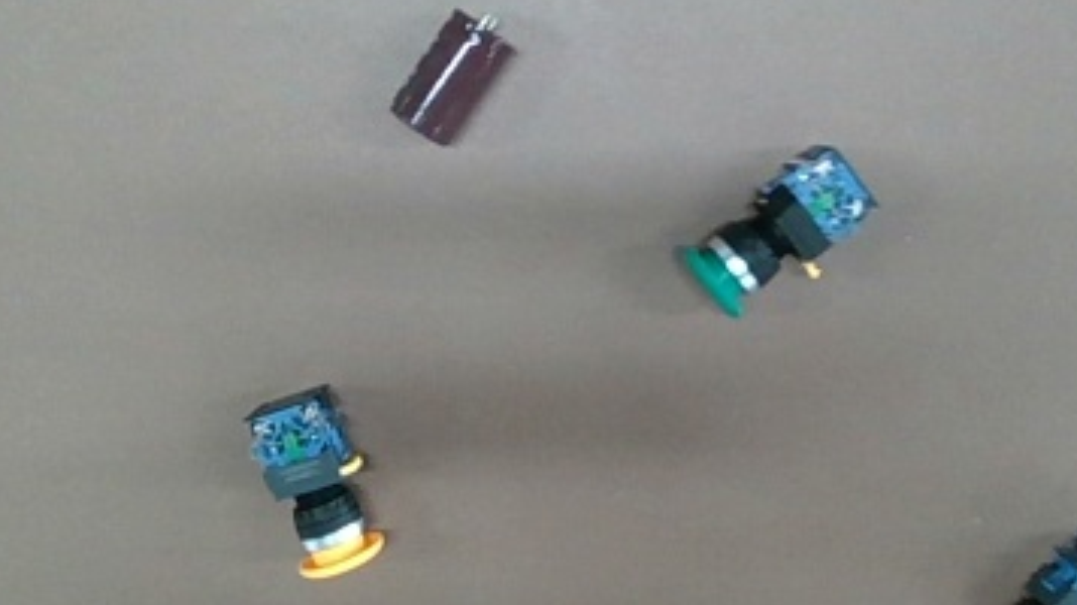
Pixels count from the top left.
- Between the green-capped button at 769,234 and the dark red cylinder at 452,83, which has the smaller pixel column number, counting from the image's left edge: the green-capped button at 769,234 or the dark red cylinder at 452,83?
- The dark red cylinder.
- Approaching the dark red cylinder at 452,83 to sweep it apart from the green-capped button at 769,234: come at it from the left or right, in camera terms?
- Right.
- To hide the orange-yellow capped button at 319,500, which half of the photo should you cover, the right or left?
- Left.
